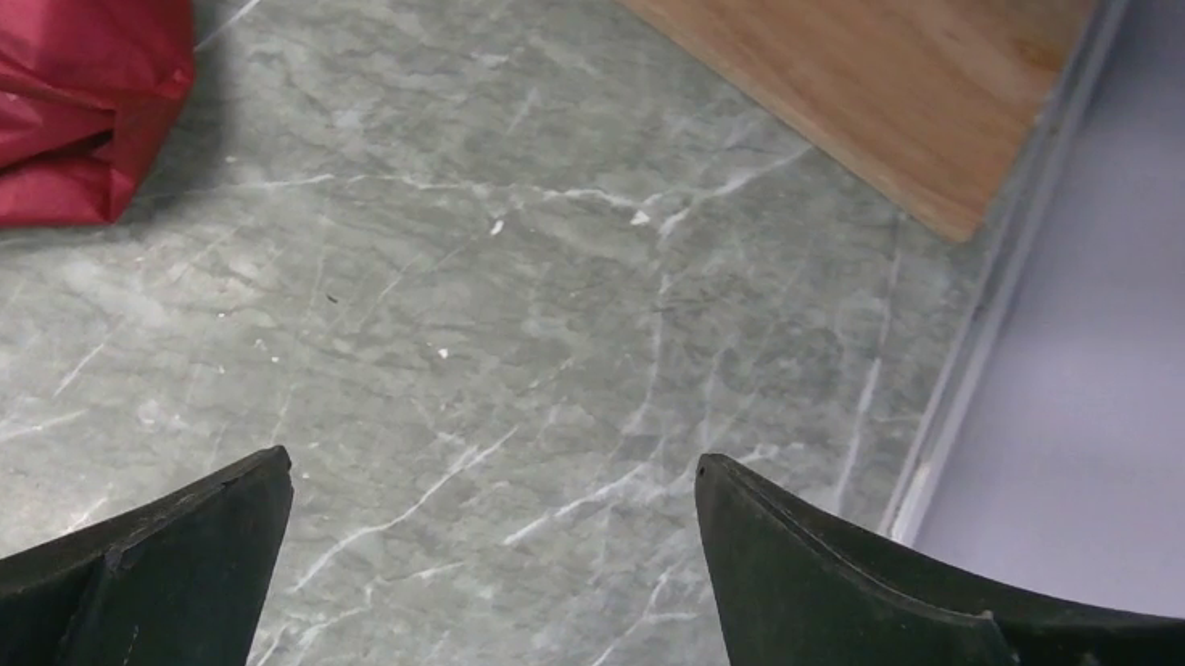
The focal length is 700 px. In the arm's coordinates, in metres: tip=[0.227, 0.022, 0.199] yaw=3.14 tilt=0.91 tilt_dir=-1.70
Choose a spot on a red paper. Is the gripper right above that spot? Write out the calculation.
Red paper: pixel (2, 103)
Where the gripper would land: (443, 432)
Offset right in the image ≈ -0.173 m
Offset up in the image ≈ 0.131 m
Image right, in the arm's axes = (cos(yaw), sin(yaw)) = (cos(3.14), sin(3.14)) = (-1.000, 0.002)
Image up, in the arm's axes = (-sin(yaw), cos(yaw)) = (-0.002, -1.000)
Move = offset right × image right + offset up × image up = -0.173 × (-1.000, 0.002) + 0.131 × (-0.002, -1.000) = (0.173, -0.131) m
Goal = tip + move = (0.227, 0.022) + (0.173, -0.131) = (0.400, -0.109) m
Distance to move = √(0.173² + (-0.131)²) = 0.217 m
Lined up (within 0.02 m)? 0.217 ≥ 0.02, so no
